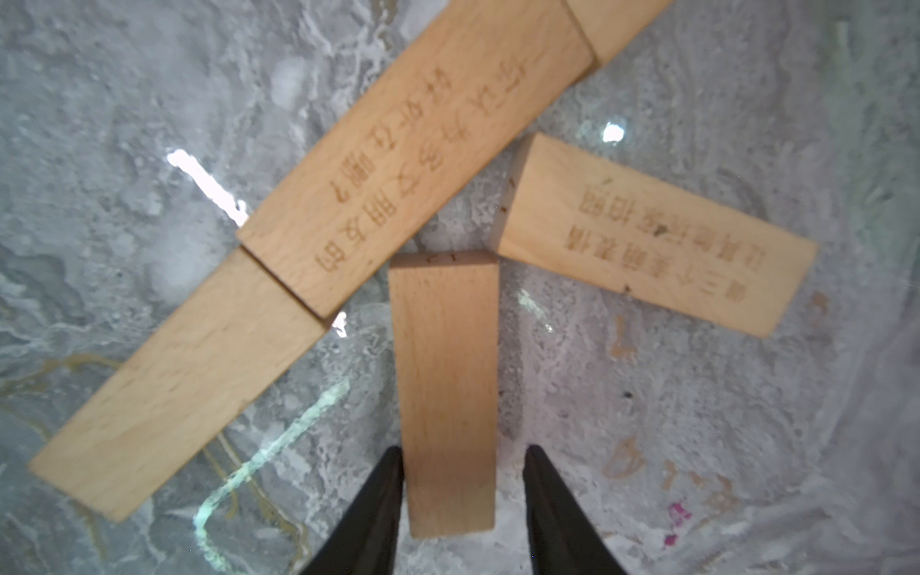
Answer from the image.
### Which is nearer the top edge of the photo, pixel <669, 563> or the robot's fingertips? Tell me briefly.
The robot's fingertips are closer to the top edge than pixel <669, 563>.

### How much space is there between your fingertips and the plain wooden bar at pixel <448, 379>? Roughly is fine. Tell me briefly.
Close to 34 millimeters.

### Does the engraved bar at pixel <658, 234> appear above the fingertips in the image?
Yes.

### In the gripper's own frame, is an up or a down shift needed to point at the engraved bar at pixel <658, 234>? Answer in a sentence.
Move up.

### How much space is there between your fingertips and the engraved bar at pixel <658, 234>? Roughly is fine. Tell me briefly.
Close to 78 millimeters.

